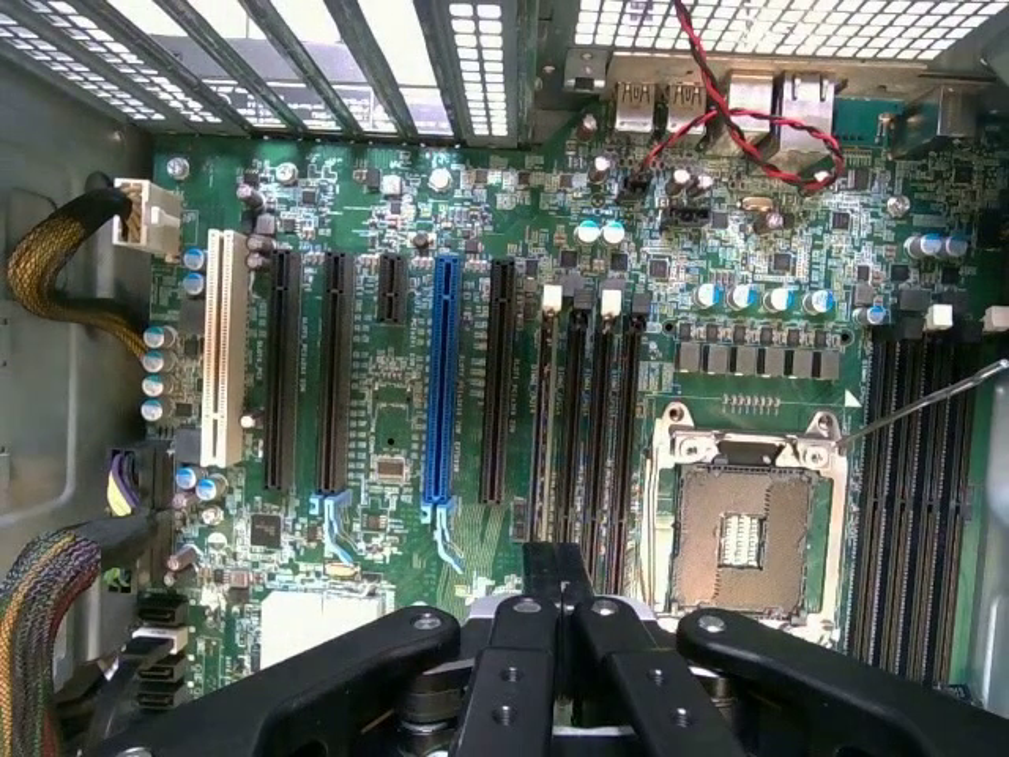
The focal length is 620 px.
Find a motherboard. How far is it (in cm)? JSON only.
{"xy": [429, 361], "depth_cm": 23.6}
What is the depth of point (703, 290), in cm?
22.5
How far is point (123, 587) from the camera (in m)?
0.22
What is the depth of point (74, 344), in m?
0.21
